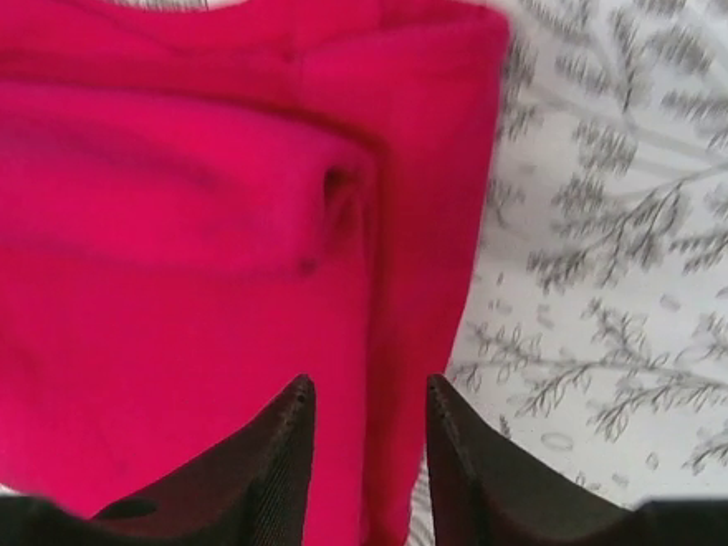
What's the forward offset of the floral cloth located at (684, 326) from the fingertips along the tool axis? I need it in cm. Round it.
4 cm
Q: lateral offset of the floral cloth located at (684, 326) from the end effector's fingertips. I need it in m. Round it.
Right: 0.09 m
